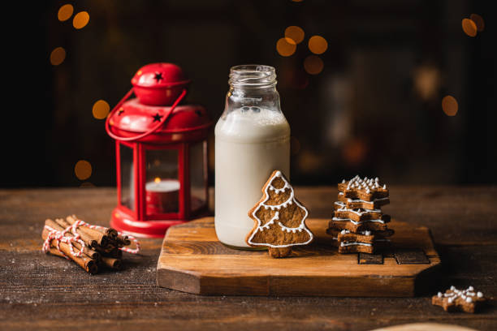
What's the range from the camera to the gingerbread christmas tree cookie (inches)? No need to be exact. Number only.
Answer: 37
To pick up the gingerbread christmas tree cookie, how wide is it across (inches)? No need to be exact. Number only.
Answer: 2
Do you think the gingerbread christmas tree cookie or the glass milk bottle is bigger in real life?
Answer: glass milk bottle
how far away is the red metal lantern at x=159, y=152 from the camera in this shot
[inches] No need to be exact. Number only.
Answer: 42
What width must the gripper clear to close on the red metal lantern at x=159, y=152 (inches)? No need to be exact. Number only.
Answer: 4
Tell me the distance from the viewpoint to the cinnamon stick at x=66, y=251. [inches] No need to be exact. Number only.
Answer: 38
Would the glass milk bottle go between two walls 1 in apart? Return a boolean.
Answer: false
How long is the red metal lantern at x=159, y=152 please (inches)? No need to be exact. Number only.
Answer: 8
